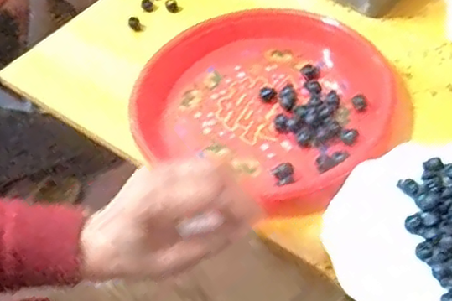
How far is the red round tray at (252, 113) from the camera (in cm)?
58.9
